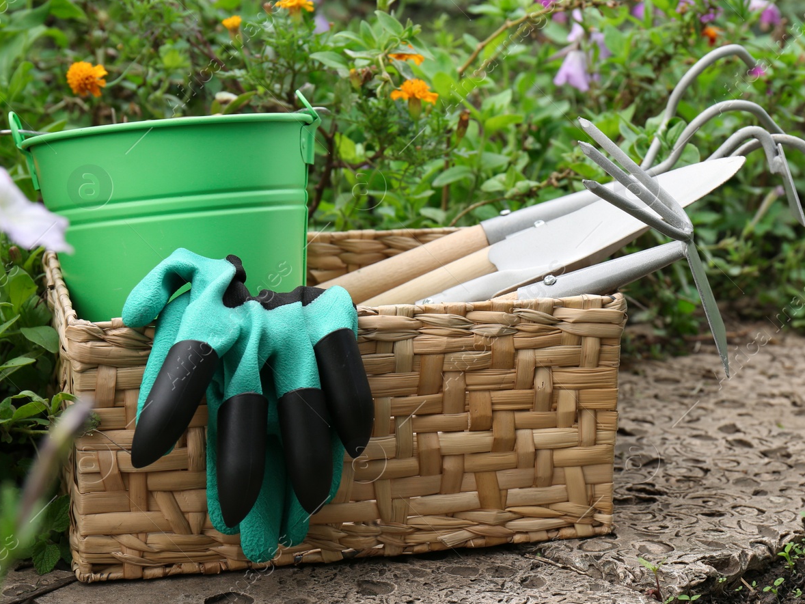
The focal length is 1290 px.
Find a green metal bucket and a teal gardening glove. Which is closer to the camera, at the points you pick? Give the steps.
Green metal bucket: at (175, 197), depth ≈ 76.4 cm
Teal gardening glove: at (251, 393), depth ≈ 68.9 cm
Comparison: 68.9 < 76.4
Closer to the camera: teal gardening glove
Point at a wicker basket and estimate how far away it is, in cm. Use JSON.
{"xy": [426, 453], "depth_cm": 76.5}
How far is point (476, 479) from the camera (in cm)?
77.8
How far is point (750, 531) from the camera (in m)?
0.817
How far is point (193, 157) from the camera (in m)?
0.759
